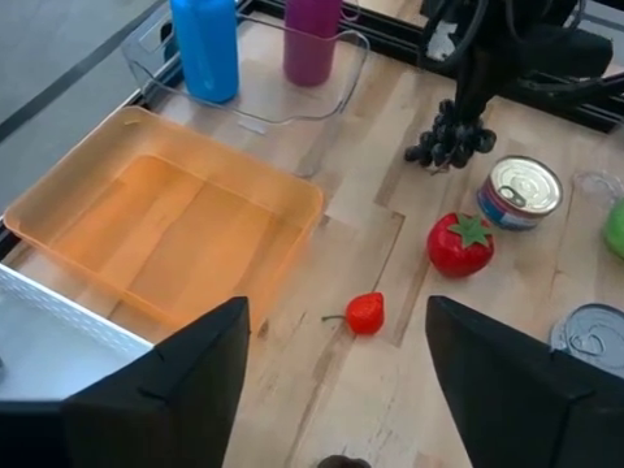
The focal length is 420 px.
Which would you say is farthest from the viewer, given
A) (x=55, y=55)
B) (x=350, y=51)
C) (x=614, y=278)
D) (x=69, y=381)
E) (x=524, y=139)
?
(x=55, y=55)

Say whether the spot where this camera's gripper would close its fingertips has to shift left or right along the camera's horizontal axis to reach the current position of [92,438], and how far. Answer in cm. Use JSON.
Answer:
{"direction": "left", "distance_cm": 2.8}

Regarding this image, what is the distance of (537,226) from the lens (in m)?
0.513

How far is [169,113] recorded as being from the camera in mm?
556

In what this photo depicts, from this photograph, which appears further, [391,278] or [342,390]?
[391,278]

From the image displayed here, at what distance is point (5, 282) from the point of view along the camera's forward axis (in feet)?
1.146

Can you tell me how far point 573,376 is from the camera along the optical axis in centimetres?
6.6

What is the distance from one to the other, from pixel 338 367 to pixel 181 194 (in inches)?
10.37

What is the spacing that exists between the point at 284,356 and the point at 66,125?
1.699 meters

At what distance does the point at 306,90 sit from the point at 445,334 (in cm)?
56.0

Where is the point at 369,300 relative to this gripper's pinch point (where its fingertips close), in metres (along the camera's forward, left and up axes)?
(0.293, -0.047, -0.044)

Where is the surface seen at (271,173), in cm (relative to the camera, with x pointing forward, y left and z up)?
(45.0, 4.4, 6.4)

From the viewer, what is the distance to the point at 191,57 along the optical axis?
0.505m

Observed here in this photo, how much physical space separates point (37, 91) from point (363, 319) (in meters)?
1.984

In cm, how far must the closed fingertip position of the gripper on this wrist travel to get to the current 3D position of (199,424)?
5.0

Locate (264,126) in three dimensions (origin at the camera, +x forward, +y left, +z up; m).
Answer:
(0.560, 0.063, 0.142)

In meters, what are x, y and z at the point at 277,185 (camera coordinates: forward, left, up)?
(0.458, 0.038, 0.053)

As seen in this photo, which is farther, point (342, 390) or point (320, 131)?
point (320, 131)

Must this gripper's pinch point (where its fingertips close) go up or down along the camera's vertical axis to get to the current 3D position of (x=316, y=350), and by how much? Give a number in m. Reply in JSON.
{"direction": "down", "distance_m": 0.093}

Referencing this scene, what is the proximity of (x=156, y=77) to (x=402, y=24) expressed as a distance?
1.302 feet

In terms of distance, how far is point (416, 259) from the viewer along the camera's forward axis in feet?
1.548

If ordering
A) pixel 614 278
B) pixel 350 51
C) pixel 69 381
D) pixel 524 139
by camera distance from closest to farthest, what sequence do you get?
pixel 69 381, pixel 614 278, pixel 524 139, pixel 350 51

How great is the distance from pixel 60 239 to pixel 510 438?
478 millimetres

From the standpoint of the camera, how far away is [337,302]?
0.436m

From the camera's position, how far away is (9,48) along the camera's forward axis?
1.919 meters

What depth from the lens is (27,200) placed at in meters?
0.403

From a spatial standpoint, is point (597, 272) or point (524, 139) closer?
point (597, 272)
